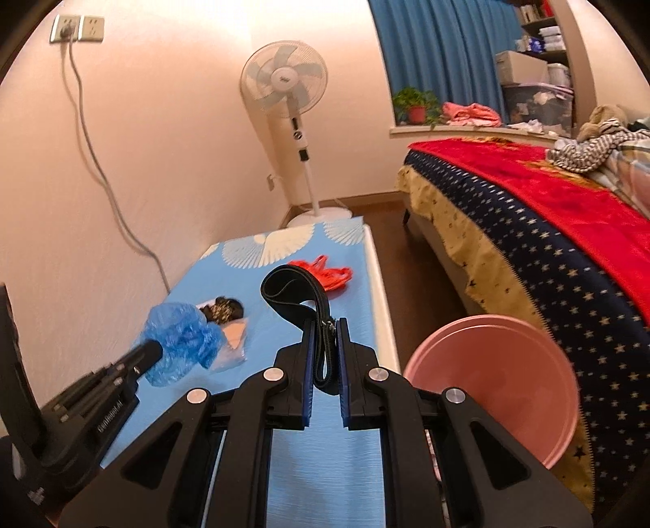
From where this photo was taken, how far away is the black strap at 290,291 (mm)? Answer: approximately 125mm
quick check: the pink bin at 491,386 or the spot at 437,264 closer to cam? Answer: the pink bin at 491,386
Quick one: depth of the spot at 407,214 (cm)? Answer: approximately 127.5cm
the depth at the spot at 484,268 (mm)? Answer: approximately 422mm
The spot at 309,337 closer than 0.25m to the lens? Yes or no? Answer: yes
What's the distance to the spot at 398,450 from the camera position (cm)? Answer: approximately 4.6cm
